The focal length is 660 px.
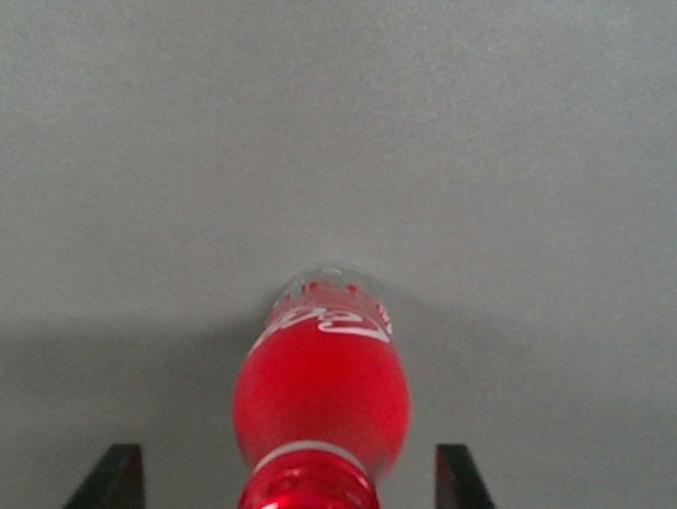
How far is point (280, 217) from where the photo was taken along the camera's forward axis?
294 mm

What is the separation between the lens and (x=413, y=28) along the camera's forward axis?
0.935 feet

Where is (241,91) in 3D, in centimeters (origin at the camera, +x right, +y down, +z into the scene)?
(-4.3, -7.1, 28.7)

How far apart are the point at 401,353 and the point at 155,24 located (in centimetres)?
18.1

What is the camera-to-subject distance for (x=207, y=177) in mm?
291

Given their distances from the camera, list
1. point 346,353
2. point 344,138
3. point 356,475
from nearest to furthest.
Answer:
1. point 356,475
2. point 346,353
3. point 344,138

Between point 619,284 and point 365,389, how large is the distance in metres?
0.182

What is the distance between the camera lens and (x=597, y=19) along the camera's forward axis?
0.937ft

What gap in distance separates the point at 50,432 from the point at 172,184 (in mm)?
129

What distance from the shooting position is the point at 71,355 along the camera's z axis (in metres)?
0.299

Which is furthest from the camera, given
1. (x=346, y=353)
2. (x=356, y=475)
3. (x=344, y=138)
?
(x=344, y=138)

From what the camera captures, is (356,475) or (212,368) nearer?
(356,475)

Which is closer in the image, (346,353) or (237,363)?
(346,353)

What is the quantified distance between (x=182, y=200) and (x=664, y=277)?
0.218m

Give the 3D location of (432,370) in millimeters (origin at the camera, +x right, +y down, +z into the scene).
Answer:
(42, 52, 302)

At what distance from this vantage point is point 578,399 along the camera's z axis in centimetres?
30.5

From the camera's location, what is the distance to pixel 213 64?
286mm

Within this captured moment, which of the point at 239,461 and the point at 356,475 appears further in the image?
the point at 239,461

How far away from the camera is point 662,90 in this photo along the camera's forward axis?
29.0cm

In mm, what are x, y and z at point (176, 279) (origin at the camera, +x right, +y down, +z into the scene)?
(-73, 11, 296)

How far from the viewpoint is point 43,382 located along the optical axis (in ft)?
0.986

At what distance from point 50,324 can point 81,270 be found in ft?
0.094

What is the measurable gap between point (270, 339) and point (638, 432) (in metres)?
0.201
